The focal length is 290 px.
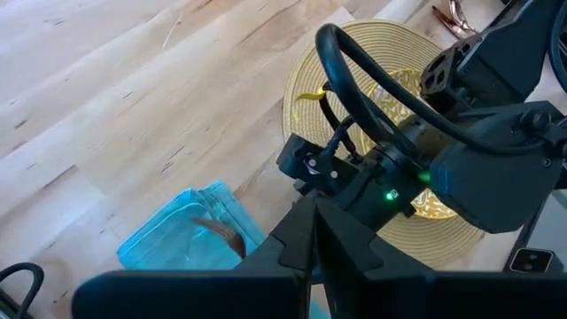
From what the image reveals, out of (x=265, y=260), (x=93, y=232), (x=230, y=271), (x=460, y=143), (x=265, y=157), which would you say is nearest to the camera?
(x=230, y=271)

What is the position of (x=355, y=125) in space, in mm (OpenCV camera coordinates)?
(91, -47, 372)

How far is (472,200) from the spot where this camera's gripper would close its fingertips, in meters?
0.119

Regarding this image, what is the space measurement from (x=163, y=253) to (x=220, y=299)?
10.74 inches

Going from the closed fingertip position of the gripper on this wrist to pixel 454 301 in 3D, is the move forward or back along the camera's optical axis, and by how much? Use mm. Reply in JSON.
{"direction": "back", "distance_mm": 75}

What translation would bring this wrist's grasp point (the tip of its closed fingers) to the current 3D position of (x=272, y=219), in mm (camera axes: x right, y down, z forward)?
(-25, 47, 220)

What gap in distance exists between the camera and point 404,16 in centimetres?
47.4

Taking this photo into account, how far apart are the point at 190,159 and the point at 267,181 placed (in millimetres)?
91

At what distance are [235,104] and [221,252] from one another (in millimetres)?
172

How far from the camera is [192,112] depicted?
1.083 ft

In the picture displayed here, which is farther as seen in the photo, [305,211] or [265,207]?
[265,207]

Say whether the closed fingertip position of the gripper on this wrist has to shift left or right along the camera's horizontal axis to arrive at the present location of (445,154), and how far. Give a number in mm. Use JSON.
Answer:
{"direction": "right", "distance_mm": 88}

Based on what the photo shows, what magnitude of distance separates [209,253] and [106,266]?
96 millimetres

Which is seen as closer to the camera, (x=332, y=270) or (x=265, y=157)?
(x=332, y=270)

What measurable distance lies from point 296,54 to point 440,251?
33.5 cm

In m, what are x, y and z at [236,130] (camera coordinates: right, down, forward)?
(-0.059, -0.037, 0.341)

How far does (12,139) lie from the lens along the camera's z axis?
10.82 inches

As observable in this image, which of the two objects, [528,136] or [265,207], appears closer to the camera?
[528,136]

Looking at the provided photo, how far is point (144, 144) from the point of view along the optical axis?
307mm

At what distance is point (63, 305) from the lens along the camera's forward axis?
25.5 cm

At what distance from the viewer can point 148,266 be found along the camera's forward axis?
26.7cm

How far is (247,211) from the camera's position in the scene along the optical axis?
323 mm

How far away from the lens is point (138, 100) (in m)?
0.316

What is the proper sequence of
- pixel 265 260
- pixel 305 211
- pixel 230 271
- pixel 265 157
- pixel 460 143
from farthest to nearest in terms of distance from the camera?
1. pixel 265 157
2. pixel 460 143
3. pixel 305 211
4. pixel 265 260
5. pixel 230 271

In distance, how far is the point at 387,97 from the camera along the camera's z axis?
406 millimetres

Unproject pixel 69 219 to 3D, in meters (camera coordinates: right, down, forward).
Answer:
(-0.207, 0.055, 0.272)
